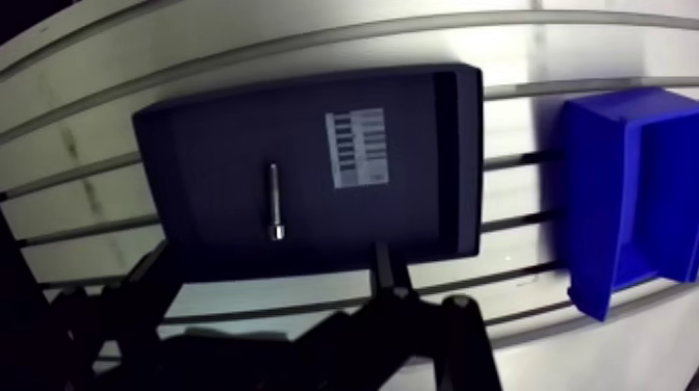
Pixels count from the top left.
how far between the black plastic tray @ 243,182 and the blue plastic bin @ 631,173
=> 0.303 m
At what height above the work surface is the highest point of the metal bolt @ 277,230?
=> 0.021 m
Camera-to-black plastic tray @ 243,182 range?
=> 0.260 m
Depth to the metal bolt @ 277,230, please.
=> 0.260 m
